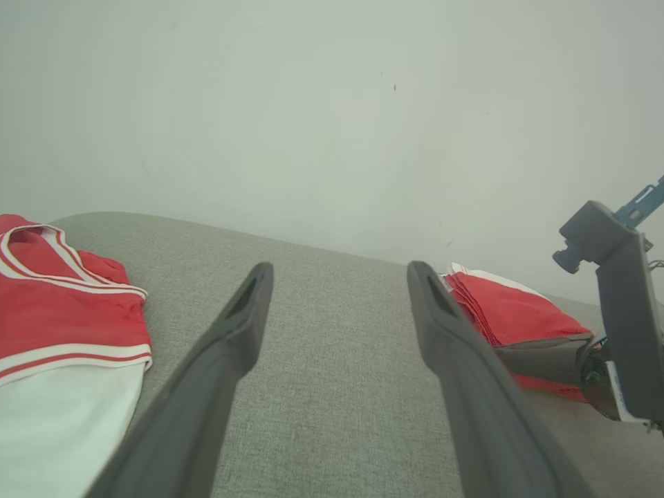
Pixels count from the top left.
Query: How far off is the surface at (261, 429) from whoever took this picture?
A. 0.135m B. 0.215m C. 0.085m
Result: B
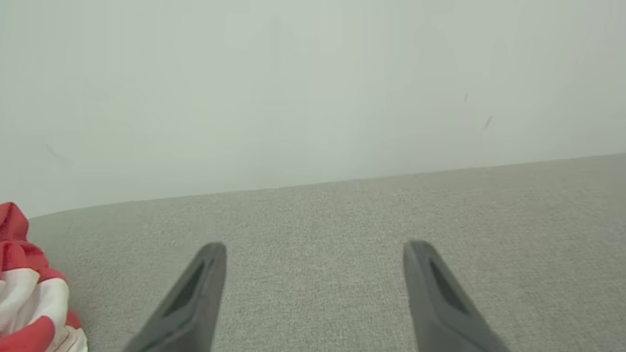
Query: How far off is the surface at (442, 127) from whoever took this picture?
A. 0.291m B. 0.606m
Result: B
